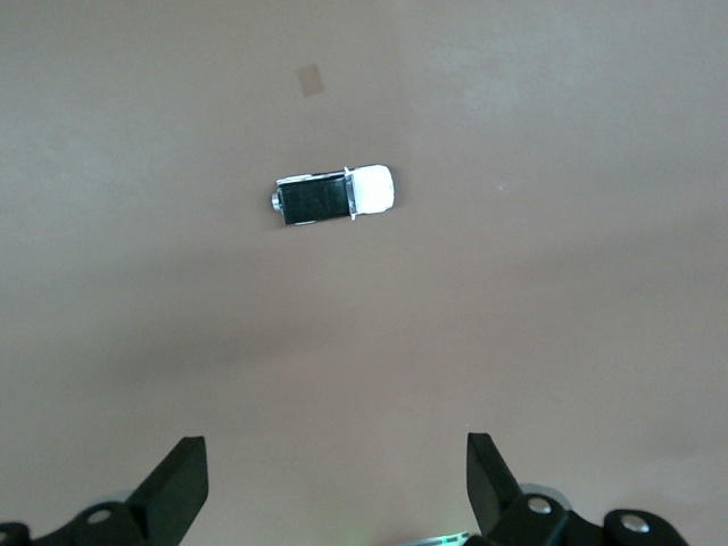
- shift to point the gripper at the toy car near (362, 190) (cm): 0.4 to the right / 13.0 up
- fingertip plane to the toy car near (362, 190) (cm): 33.6
